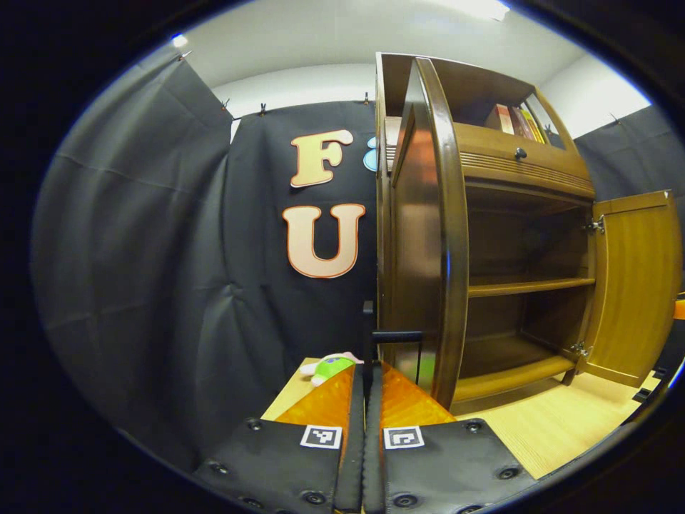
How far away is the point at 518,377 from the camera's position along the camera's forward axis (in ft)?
1.31

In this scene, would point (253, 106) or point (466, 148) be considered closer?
point (466, 148)

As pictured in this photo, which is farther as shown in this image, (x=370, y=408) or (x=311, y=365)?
(x=311, y=365)

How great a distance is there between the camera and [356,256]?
0.93 metres

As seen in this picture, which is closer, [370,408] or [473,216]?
[370,408]

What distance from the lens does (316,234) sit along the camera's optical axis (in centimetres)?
96.9

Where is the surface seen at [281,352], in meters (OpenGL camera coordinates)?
(-0.313, -0.529, -1.013)

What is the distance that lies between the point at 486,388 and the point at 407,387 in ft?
1.76

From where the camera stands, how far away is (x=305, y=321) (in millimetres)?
1008

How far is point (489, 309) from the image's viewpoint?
2.399 ft

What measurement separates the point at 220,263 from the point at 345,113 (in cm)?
103.8

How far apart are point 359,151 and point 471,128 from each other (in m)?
0.64

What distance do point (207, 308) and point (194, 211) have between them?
0.45 meters

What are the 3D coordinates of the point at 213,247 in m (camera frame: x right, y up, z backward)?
(-0.569, 0.049, -0.892)

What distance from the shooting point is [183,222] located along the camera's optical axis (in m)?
0.72

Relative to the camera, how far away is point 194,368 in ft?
2.05

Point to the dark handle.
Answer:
(398, 335)

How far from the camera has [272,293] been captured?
1.04 metres
